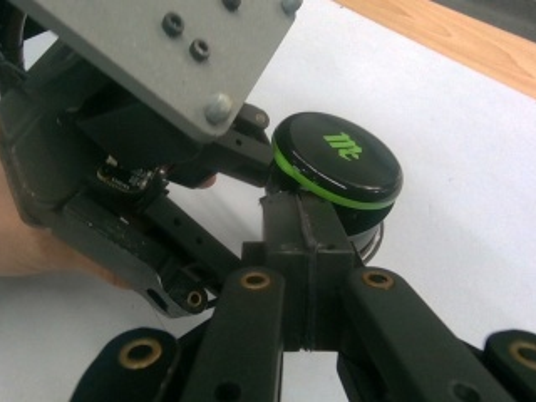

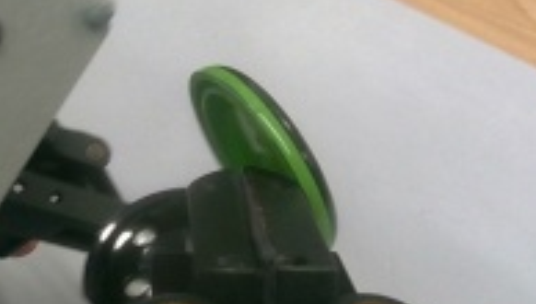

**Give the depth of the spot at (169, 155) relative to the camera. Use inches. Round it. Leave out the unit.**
11

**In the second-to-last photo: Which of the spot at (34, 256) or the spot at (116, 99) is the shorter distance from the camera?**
spot at (116, 99)

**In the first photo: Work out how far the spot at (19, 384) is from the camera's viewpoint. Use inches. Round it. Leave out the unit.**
7

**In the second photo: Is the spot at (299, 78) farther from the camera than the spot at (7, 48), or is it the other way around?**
spot at (299, 78)

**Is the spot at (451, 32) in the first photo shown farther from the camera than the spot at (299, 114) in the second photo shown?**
yes

